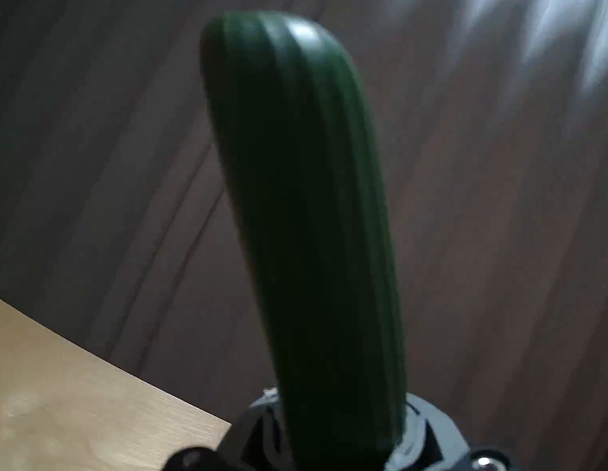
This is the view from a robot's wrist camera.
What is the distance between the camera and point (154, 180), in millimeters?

I'd estimate 1140 millimeters.

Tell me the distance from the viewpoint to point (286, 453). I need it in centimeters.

Somewhere near 8.6 centimeters.

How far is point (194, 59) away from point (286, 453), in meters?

About 1.264 meters, straight-line.

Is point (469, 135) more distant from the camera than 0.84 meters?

Yep.

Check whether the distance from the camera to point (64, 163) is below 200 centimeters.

Yep.

